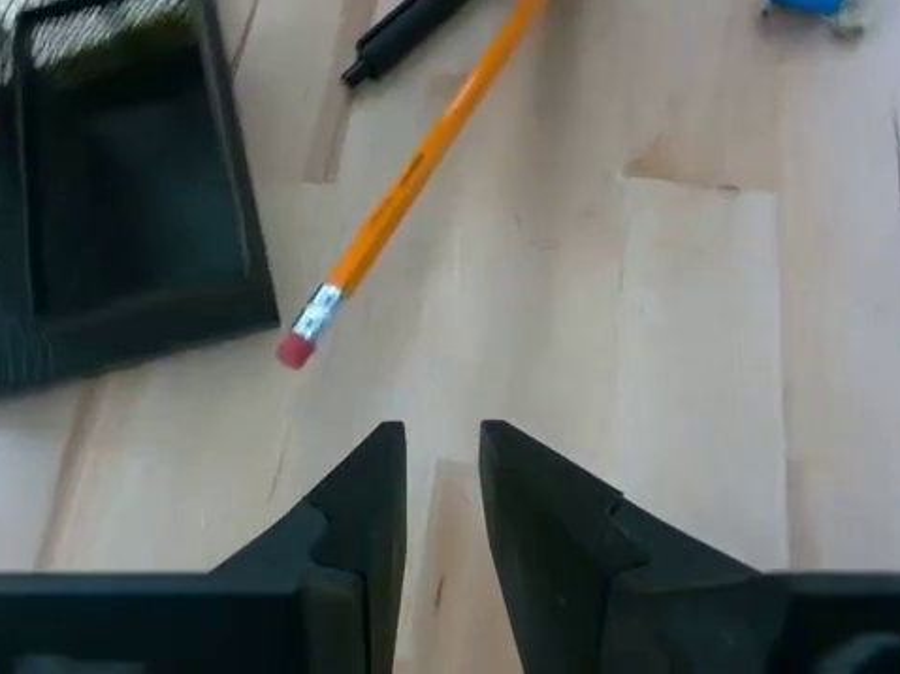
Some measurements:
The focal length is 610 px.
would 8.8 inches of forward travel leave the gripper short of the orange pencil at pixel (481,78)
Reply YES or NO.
NO

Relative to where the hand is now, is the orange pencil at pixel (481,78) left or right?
I'd say right.

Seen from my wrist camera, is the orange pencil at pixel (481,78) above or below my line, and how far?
I'd say 2.7 inches up.

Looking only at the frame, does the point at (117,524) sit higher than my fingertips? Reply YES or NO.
NO.

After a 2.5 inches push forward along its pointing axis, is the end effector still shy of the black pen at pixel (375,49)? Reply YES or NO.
YES

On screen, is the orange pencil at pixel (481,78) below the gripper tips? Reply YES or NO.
NO.

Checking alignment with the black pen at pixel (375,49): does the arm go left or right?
Left, judging by the image.

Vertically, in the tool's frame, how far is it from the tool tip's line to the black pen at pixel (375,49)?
Go 3.0 inches up.

